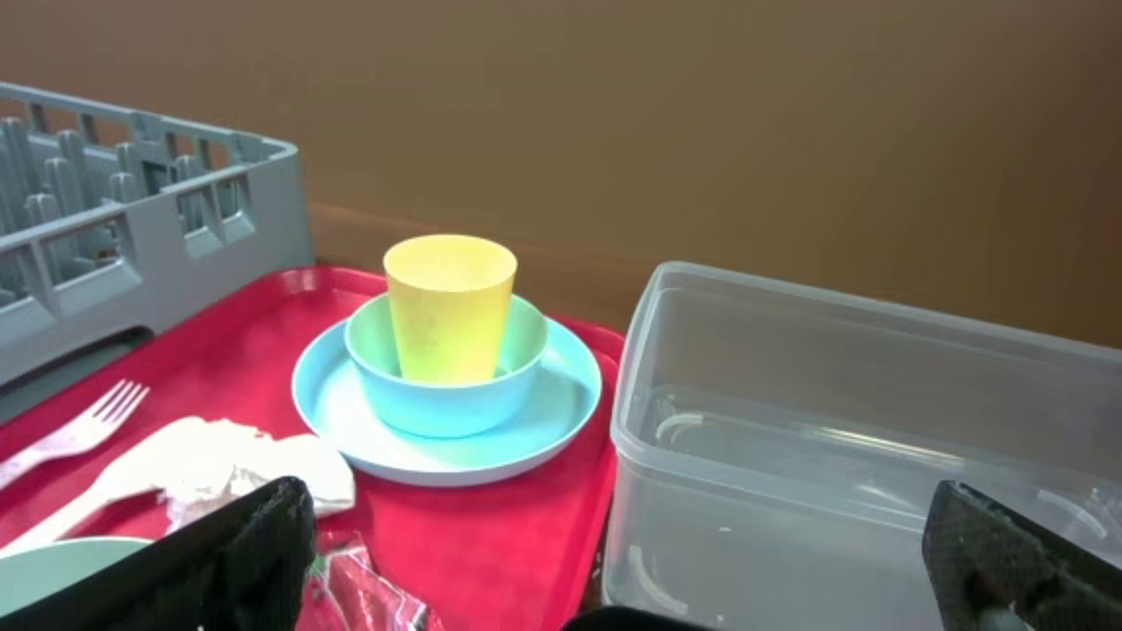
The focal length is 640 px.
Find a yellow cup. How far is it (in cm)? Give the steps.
Pixel: (450, 269)
Opposite edges: (391, 309), (507, 309)
Size in pixels = 507 - 391 = 116 px
Actual size ~ 6.3 cm
Distance = focal length * actual size / size in pixels = 640 * 6.3 / 116 = 34.8 cm
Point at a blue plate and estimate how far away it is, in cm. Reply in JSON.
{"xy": [483, 457], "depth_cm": 34.6}
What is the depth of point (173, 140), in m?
0.534
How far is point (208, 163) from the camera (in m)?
0.531
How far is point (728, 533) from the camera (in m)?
0.247
